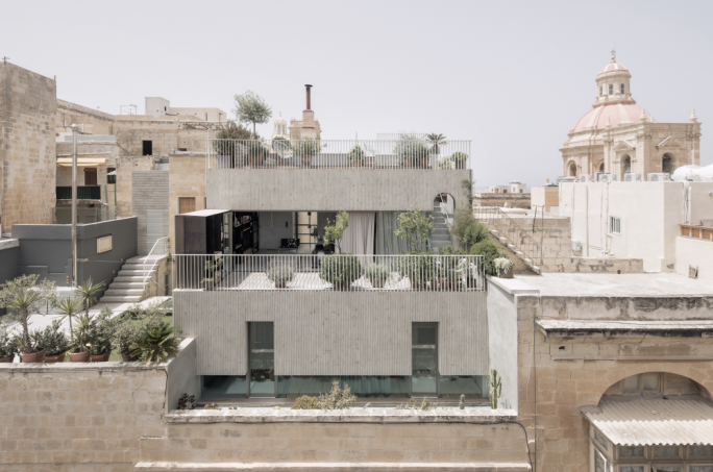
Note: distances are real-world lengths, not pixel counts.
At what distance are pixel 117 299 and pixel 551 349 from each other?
44.9 ft

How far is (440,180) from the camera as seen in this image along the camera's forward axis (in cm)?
1405

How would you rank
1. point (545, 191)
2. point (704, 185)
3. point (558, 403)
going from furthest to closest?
point (545, 191) → point (704, 185) → point (558, 403)

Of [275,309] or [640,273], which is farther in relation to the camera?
[640,273]

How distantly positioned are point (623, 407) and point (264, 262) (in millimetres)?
10579

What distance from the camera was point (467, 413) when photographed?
999 centimetres

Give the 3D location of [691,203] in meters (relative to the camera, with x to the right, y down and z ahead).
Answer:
(12.95, -1.25, 17.42)

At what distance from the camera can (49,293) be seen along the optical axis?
45.0ft

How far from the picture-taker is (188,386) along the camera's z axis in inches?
443

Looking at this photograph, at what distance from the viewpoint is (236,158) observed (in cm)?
1433

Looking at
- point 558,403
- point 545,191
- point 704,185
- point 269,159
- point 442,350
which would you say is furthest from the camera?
point 545,191

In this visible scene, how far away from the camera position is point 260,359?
12.2m

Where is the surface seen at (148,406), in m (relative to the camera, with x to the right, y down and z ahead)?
(-4.64, 3.82, 10.06)

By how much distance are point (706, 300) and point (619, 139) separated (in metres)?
36.6

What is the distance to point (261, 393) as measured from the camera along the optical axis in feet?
39.8

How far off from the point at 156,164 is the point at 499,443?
18.7m

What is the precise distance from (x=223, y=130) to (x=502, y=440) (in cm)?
1490

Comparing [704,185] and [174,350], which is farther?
[704,185]

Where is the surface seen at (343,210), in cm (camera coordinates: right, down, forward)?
(-40, -78, 1397)

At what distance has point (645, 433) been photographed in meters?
8.91

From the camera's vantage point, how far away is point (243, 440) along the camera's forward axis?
32.8ft

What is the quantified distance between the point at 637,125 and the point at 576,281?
32355 mm

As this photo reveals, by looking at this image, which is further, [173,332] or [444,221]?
[444,221]
